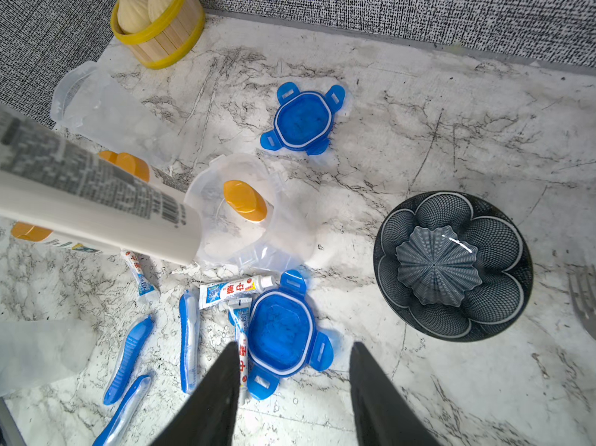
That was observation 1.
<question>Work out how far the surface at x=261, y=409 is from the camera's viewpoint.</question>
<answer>It's 278 mm away.</answer>
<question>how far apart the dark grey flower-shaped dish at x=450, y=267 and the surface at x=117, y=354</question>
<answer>Somewhere around 432 mm.</answer>
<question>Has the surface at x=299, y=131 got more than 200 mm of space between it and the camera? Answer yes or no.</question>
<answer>yes</answer>
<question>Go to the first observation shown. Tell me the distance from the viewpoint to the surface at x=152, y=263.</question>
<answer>Approximately 371 mm.</answer>
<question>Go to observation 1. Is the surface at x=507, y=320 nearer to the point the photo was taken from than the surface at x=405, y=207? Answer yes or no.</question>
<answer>yes</answer>
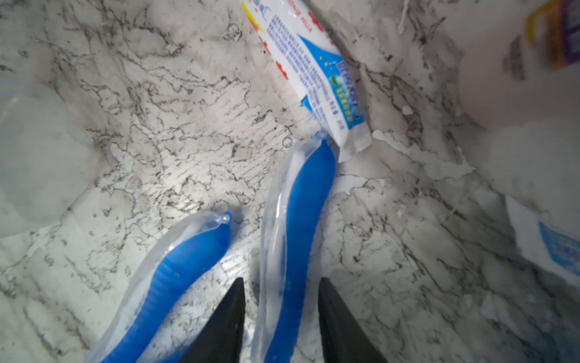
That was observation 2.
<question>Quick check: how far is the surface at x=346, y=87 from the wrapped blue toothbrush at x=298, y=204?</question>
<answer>About 48 mm.</answer>
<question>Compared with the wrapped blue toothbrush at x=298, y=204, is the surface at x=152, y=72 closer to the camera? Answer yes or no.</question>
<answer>no</answer>
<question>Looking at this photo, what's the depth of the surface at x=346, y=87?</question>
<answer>81 mm, roughly.</answer>
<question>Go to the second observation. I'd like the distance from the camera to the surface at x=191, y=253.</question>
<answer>I'd estimate 88 mm.</answer>
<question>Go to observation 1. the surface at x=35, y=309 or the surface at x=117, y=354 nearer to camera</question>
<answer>the surface at x=117, y=354</answer>
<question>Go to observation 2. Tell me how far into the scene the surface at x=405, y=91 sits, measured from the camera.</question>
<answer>About 97 mm.</answer>
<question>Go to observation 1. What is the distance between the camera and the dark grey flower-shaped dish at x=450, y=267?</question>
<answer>That's 246 mm.</answer>
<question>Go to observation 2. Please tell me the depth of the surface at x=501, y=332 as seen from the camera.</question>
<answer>Roughly 95 mm.</answer>
